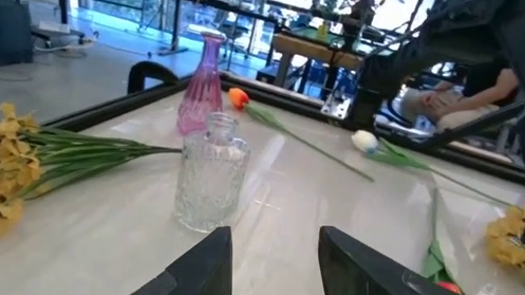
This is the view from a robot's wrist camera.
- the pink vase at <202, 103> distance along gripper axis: 41.6 cm
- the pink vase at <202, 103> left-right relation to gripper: left
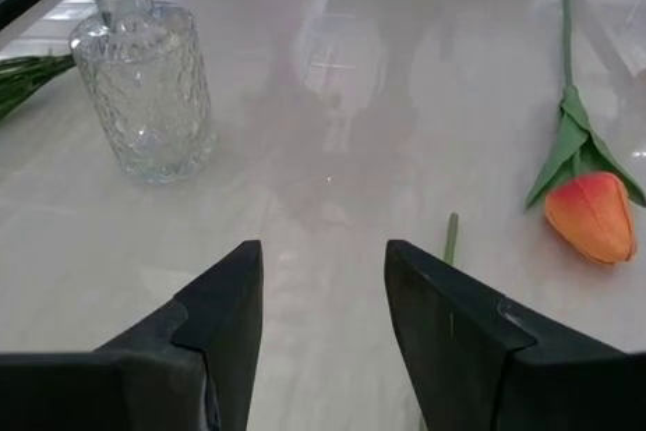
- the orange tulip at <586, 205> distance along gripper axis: 9.6 cm
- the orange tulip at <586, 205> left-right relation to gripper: right
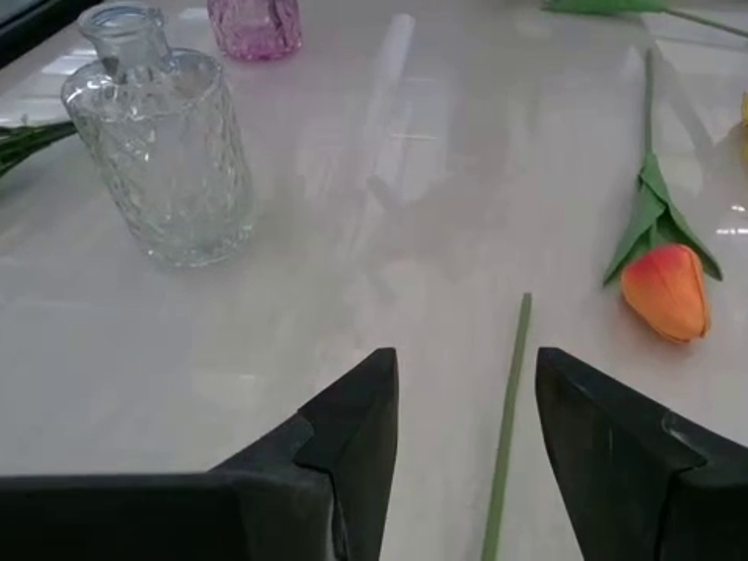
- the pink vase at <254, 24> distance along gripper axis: 33.9 cm
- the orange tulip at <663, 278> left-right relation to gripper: right
